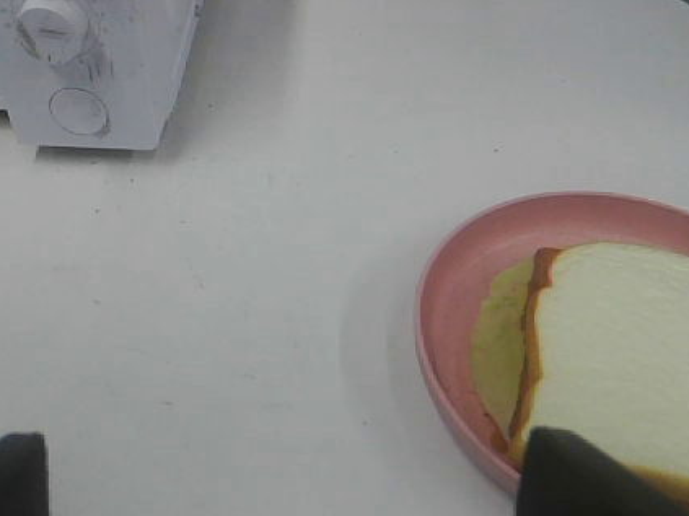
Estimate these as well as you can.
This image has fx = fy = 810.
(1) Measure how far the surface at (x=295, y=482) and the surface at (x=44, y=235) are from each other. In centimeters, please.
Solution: 22.6 cm
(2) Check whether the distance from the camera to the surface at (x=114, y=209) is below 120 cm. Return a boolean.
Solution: True
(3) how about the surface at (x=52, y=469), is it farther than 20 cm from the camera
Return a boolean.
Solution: True
